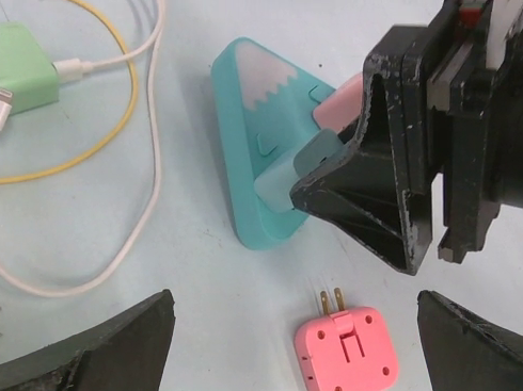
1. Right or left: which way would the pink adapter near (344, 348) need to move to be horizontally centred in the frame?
left
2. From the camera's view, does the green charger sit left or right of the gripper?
left
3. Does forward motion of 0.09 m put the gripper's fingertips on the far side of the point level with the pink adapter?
Yes.
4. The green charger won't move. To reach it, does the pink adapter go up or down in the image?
up
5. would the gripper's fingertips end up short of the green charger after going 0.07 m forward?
Yes.
